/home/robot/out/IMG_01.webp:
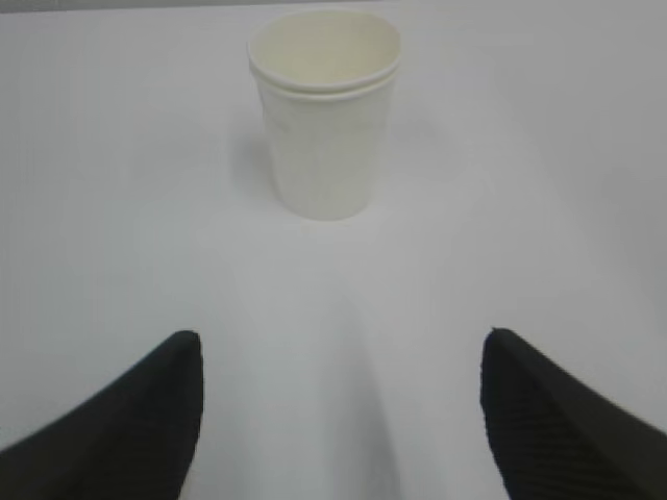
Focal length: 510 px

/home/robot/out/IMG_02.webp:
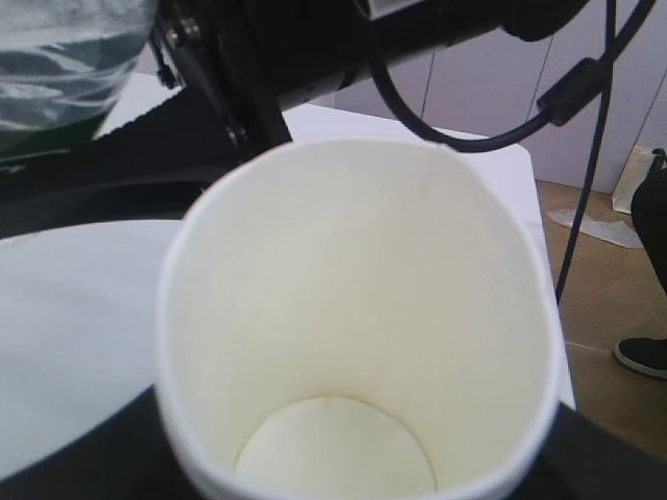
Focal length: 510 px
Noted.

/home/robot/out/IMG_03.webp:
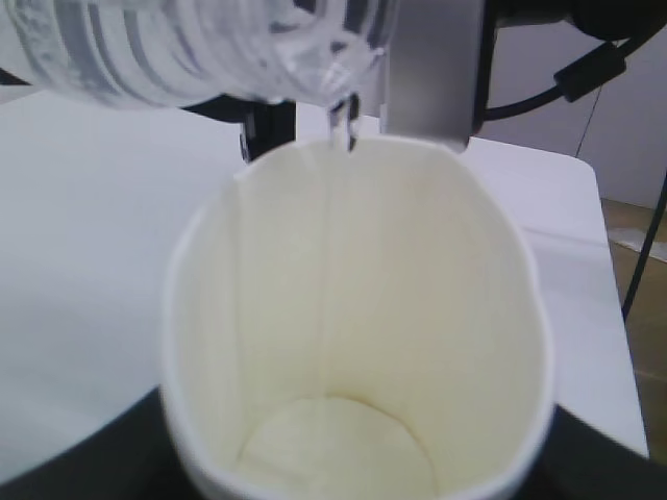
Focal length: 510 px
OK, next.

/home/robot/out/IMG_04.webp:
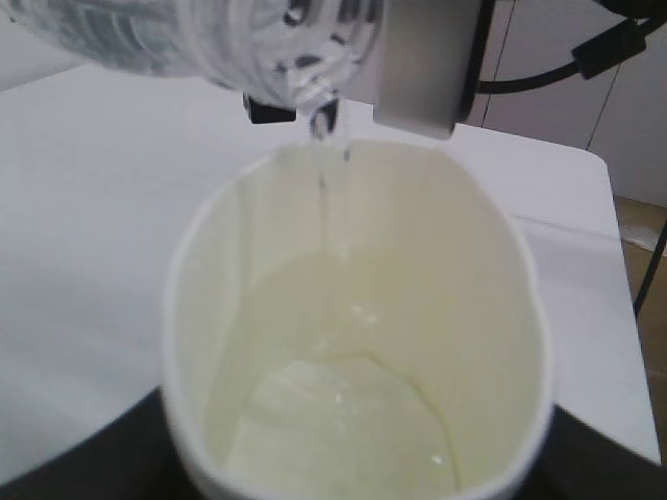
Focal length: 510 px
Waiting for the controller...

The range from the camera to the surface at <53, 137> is 46.0 cm.
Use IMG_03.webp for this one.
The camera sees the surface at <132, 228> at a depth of 37.2 cm.
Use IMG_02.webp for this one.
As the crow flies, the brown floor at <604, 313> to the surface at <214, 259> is 162.2 cm.
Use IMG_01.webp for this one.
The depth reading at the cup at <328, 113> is 21.2 cm.
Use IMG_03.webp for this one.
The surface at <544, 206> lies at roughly 45.5 cm from the camera.
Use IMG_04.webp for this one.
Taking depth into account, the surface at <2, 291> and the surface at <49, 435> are 10.6 cm apart.
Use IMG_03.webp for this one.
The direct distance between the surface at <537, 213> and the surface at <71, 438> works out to 37.9 cm.
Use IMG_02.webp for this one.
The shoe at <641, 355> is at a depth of 132.5 cm.
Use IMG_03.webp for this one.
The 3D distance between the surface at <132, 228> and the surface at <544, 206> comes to 34.2 cm.
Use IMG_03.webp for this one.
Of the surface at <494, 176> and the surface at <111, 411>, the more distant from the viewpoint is the surface at <494, 176>.
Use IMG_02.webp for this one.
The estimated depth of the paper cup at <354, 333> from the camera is 13.0 cm.
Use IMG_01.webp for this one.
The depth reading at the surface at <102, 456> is 7.3 cm.
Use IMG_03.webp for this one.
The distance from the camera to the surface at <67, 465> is 6.8 cm.
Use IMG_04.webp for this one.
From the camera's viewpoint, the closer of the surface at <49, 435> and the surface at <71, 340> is the surface at <49, 435>.
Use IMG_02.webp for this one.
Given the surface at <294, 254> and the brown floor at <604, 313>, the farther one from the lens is the brown floor at <604, 313>.
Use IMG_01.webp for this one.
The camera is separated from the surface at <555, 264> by 25.2 cm.
